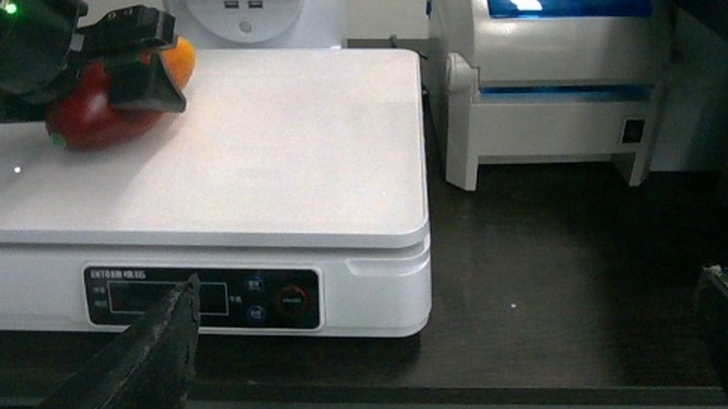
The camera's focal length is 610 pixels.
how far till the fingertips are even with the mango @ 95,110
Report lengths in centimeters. 26.0 centimeters.
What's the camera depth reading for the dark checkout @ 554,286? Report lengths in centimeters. 42.0 centimeters.
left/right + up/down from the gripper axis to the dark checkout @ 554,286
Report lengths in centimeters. Right by 10.6 centimeters and down by 21.4 centimeters.
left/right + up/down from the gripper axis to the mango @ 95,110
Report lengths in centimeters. Left by 18.9 centimeters and down by 8.9 centimeters.
